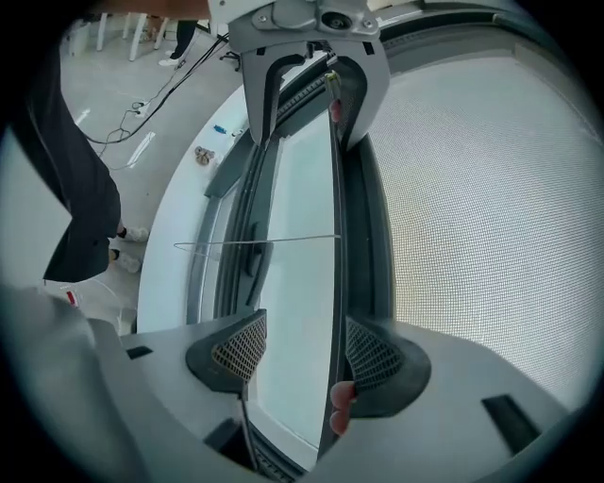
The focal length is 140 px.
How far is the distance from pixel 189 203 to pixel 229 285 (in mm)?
838

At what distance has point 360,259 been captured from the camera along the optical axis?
0.101 meters

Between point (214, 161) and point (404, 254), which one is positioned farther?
point (214, 161)

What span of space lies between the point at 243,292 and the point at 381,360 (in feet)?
0.911

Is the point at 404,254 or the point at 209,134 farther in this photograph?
the point at 209,134

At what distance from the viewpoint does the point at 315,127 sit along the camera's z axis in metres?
0.326

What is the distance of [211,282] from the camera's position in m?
0.670

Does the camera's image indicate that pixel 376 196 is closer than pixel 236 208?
Yes

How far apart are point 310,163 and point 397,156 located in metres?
0.184

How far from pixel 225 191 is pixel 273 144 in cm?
55.4

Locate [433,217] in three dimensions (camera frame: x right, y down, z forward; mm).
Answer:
(145, -29, 125)

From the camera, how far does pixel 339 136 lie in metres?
0.115

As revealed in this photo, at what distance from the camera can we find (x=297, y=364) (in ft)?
0.624

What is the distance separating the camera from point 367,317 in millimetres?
79

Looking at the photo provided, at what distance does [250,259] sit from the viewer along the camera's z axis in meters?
0.282

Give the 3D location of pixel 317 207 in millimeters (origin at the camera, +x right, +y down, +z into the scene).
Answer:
(24, -64, 249)

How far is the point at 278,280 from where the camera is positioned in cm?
26.6
